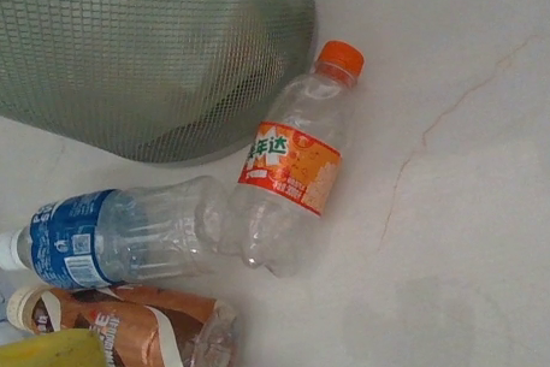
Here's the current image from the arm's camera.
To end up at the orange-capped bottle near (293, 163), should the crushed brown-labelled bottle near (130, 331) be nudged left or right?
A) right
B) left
A
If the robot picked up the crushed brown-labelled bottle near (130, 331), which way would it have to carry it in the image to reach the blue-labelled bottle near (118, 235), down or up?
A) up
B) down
A
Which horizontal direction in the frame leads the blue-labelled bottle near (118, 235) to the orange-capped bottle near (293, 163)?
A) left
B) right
B
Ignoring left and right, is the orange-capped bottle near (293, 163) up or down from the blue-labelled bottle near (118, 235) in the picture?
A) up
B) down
A
